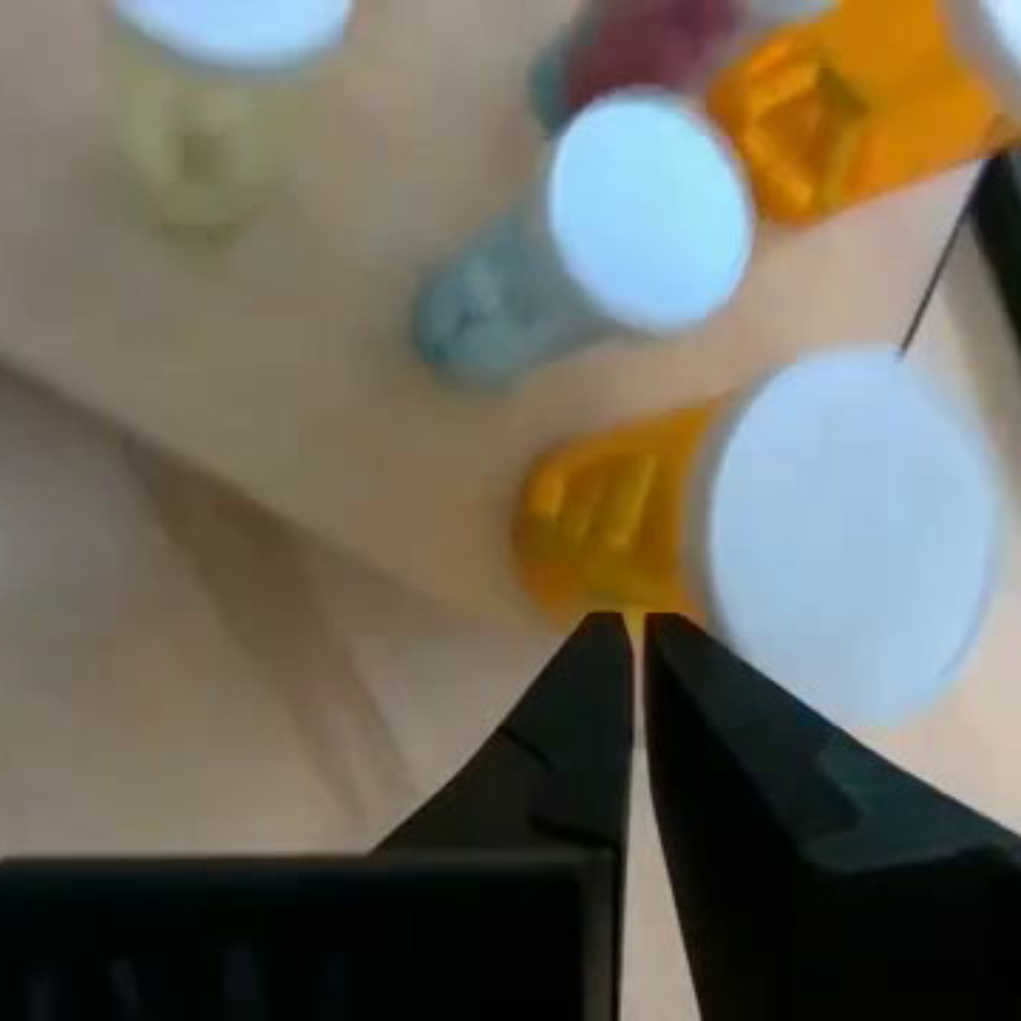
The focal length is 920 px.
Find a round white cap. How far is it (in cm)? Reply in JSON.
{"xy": [648, 199], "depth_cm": 10.2}
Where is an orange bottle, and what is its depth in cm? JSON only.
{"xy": [900, 86], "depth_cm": 14.4}
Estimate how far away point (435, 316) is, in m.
0.14
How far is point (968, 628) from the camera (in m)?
0.12
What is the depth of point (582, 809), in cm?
6.3
